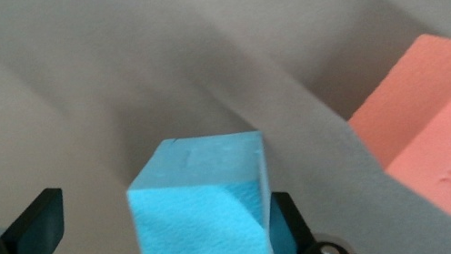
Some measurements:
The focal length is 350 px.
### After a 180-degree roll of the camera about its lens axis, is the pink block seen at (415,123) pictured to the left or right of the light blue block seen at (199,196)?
Left.

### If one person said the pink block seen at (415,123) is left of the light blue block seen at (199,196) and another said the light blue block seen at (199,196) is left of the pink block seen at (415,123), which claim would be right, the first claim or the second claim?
The second claim.

